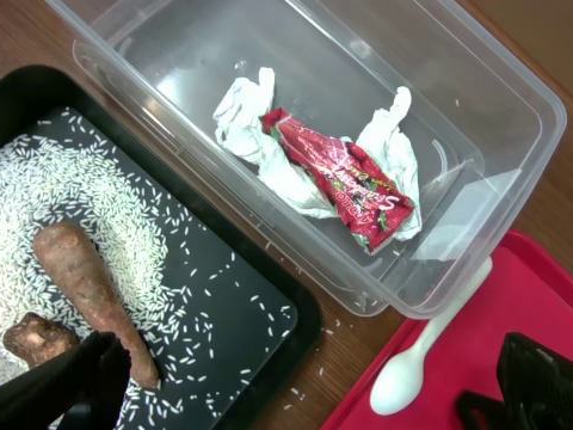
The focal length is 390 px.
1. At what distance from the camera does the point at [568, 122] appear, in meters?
0.37
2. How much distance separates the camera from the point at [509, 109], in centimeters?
28
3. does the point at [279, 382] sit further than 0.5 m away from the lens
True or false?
False.
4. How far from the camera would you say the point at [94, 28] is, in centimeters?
32
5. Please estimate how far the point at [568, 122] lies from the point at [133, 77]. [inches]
16
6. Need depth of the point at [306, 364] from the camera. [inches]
12
